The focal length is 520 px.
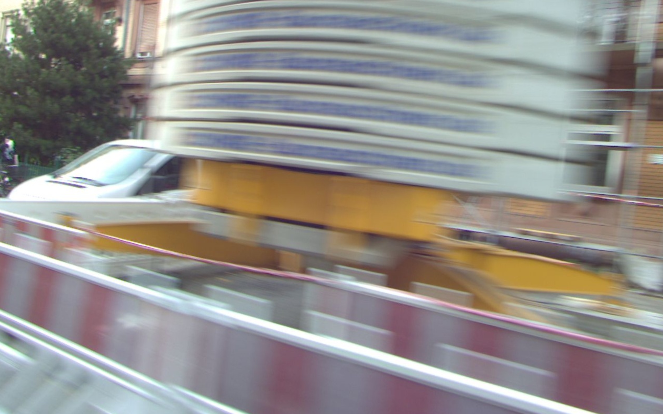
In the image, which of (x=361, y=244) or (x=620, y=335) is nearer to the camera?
(x=361, y=244)

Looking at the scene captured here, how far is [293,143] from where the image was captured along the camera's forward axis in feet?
11.2

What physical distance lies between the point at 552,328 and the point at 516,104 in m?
4.11

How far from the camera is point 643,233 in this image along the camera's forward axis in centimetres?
1075

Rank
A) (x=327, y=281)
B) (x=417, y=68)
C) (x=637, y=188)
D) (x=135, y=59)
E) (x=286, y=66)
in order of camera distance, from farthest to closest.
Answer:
(x=135, y=59), (x=637, y=188), (x=327, y=281), (x=286, y=66), (x=417, y=68)

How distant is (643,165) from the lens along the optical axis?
10.8m

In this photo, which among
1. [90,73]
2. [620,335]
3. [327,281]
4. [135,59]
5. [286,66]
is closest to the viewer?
[286,66]

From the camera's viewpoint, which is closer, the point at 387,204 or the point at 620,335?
the point at 387,204

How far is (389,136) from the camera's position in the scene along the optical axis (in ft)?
10.7

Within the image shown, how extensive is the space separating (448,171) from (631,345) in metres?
4.20

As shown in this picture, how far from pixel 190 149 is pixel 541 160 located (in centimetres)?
255

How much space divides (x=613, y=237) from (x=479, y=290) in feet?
29.8

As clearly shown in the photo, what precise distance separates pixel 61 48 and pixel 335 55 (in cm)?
1601

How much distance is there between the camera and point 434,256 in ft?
14.3

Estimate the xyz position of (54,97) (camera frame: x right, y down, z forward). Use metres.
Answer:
(-8.80, -3.37, 16.47)

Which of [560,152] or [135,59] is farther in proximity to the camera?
[135,59]

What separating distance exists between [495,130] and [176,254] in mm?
3274

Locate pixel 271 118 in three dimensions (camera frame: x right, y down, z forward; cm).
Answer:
(-41, -57, 347)

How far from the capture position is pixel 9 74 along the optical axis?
16019mm

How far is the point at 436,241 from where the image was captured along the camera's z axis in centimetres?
333

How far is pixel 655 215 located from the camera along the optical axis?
35.0 ft

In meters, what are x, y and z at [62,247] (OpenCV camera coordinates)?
(-2.05, 0.30, 3.95)

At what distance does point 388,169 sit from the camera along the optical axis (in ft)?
10.7
